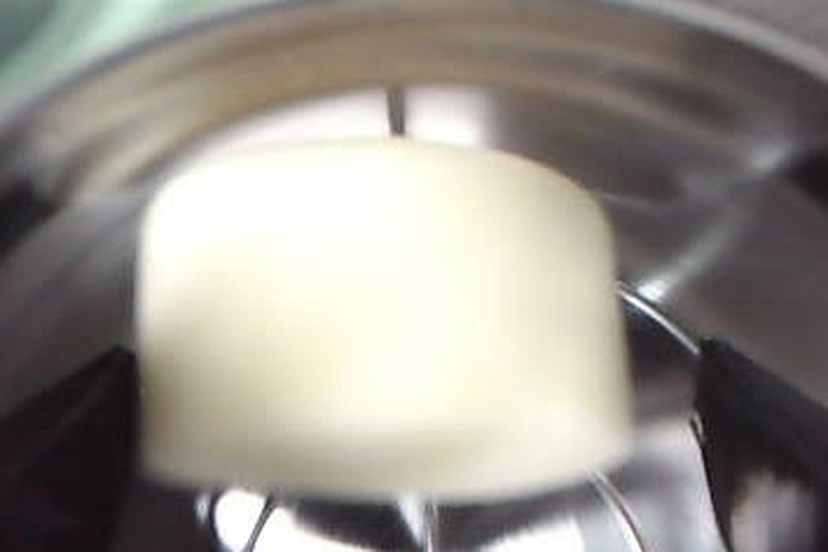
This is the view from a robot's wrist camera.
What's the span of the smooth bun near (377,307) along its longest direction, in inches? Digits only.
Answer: 2.1
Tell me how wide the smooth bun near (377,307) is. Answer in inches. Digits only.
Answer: 1.4
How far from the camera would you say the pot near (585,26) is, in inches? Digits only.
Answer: 4.3
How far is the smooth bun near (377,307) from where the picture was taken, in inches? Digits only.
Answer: 4.3
